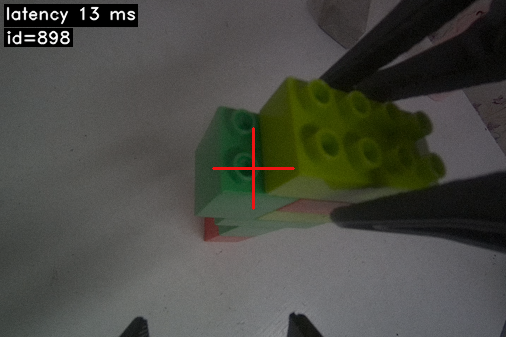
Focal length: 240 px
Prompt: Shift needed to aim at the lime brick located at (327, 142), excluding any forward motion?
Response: That's 33 mm to the right and 68 mm up.

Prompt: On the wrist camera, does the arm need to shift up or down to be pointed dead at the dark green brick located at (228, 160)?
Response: Shift up.

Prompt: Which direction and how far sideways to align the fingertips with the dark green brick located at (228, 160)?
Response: 2 mm to the right, approximately.

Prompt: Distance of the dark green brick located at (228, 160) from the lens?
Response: I'd estimate 83 mm.

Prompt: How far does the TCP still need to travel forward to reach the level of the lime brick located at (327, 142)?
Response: Estimated 11 mm.

